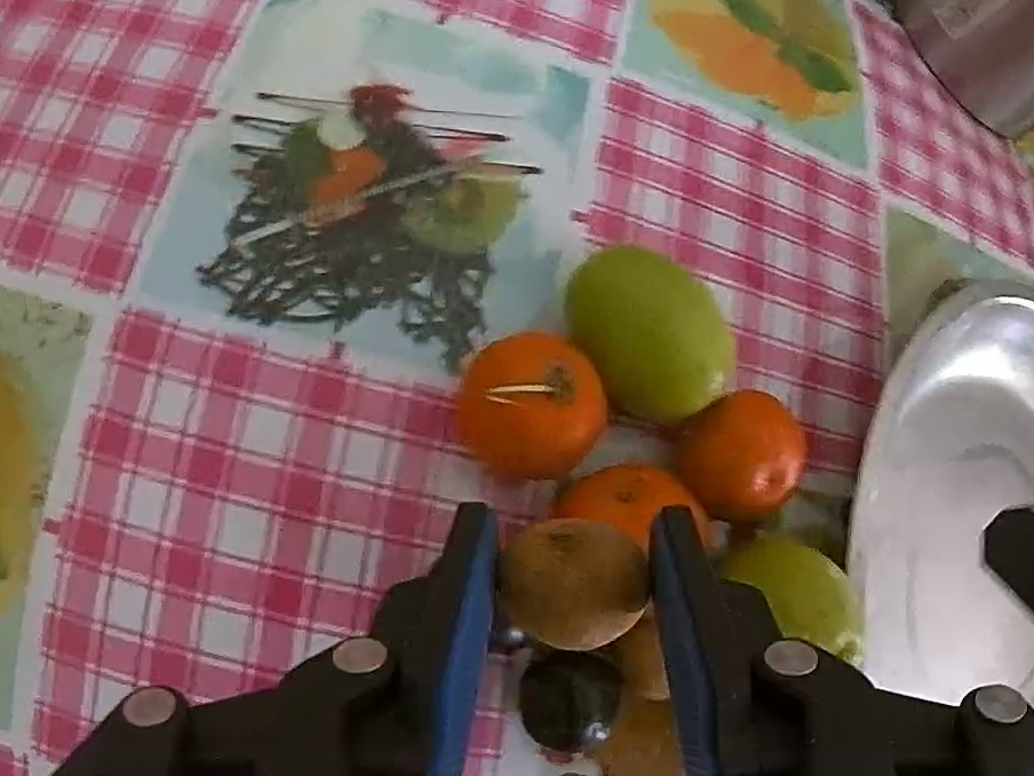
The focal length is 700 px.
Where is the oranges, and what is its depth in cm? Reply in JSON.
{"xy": [531, 410], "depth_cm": 16.2}
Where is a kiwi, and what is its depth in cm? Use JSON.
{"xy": [573, 584], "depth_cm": 11.2}
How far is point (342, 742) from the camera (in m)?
0.065
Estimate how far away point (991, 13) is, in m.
0.280
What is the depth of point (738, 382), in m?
0.221
